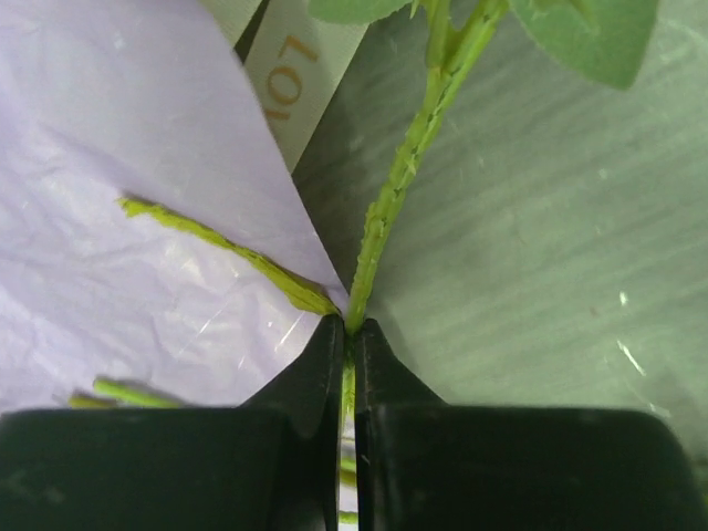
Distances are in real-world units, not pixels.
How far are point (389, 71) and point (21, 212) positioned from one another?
5.00 inches

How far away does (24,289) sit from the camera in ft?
0.58

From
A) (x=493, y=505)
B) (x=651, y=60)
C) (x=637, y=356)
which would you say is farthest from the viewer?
(x=637, y=356)

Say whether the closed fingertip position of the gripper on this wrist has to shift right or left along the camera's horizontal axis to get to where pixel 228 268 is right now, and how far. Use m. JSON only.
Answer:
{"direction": "left", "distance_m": 0.038}

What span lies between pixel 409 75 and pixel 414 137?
15 millimetres

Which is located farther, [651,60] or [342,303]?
[342,303]

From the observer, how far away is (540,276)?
141mm

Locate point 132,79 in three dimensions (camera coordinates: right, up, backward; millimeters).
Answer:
(-55, 46, -119)

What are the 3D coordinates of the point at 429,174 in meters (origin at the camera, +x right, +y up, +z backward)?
(0.021, 0.025, -0.130)

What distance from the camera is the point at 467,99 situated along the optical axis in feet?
0.39

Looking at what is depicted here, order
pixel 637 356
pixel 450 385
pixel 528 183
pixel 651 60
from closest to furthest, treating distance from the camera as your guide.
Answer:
pixel 651 60, pixel 528 183, pixel 637 356, pixel 450 385

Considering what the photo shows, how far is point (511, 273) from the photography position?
142 millimetres

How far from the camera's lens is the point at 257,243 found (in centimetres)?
14.4

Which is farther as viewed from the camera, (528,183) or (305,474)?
(528,183)

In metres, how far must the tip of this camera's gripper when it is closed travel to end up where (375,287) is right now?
0.02

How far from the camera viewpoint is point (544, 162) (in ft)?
0.40

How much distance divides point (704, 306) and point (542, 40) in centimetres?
9.1

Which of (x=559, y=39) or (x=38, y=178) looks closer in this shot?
(x=559, y=39)

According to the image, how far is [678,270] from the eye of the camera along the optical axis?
13.2 cm

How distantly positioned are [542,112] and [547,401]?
102mm

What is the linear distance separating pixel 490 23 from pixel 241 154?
2.66 inches

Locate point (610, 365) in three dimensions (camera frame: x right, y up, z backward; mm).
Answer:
(83, -33, -154)

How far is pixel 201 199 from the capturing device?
13.5cm

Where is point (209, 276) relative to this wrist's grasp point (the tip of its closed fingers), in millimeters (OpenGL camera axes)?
(-45, 16, -7)

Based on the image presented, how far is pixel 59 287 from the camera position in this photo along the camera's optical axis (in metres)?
0.17

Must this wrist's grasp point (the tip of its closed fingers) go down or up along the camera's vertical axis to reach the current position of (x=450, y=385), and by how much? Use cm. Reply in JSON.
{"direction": "down", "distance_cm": 2.3}

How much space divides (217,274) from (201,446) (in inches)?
5.03
